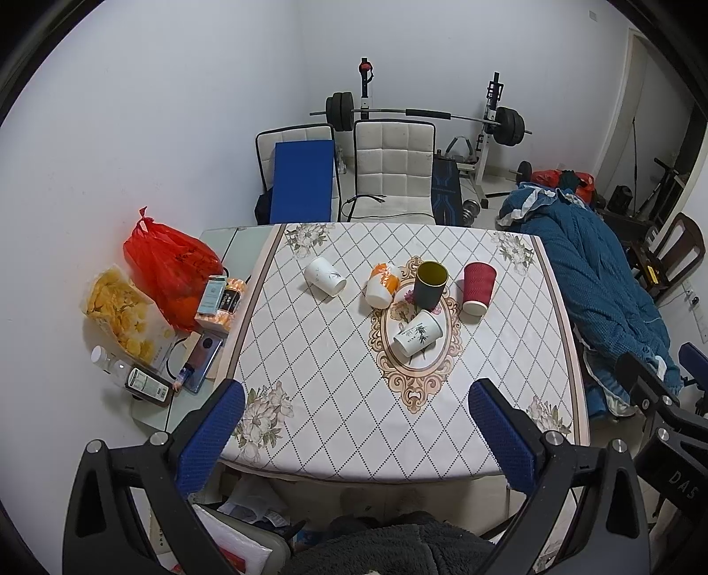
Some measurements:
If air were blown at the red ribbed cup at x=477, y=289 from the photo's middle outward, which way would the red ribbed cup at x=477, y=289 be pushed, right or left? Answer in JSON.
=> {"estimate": "right"}
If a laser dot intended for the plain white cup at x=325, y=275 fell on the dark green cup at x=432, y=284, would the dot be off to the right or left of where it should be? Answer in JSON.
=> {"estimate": "right"}
